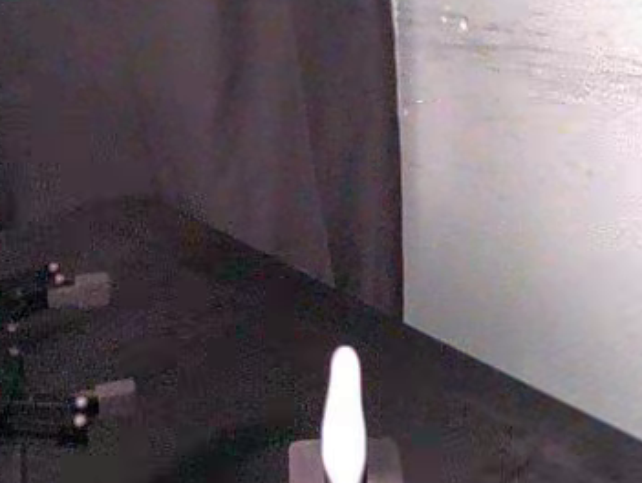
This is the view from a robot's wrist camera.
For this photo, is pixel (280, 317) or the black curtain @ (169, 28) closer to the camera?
pixel (280, 317)

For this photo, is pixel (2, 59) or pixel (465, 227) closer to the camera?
pixel (2, 59)

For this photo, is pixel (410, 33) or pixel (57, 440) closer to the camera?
pixel (57, 440)

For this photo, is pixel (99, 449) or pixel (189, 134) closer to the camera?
pixel (99, 449)

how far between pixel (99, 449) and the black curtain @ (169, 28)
49.8 cm

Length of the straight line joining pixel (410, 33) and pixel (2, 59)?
46.0 cm

